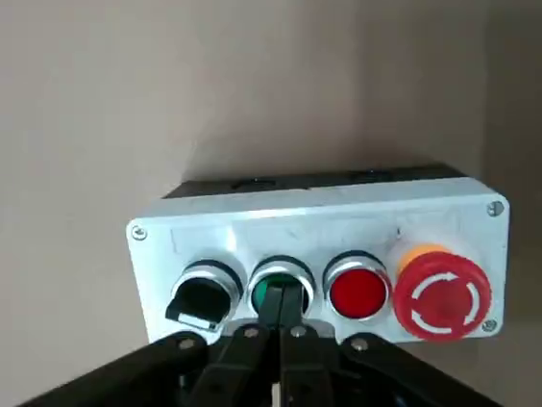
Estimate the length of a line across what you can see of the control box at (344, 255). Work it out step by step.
Physical size ≈ 16.7 cm
Edges: (132, 261), (506, 251)
Size in the image = √((506 − 132)² + (261 − 251)²) = 374 px
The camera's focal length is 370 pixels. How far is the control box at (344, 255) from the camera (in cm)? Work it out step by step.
Distance = focal length × physical size ÷ size in the image = 370 × 16.7 ÷ 374 = 16.5 cm
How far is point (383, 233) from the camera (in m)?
0.162
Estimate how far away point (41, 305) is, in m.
0.250
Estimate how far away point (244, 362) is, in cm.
9.3
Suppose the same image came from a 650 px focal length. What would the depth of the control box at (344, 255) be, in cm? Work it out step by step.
Distance = focal length × physical size ÷ size in the image = 650 × 16.7 ÷ 374 = 29.0 cm
